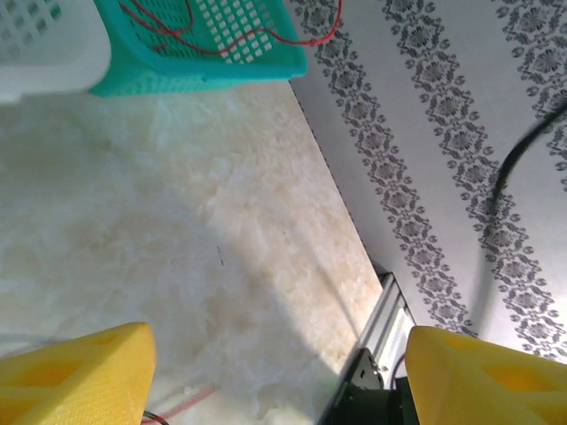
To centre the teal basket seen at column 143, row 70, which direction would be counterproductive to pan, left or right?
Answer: right
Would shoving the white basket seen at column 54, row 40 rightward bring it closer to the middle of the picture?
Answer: yes
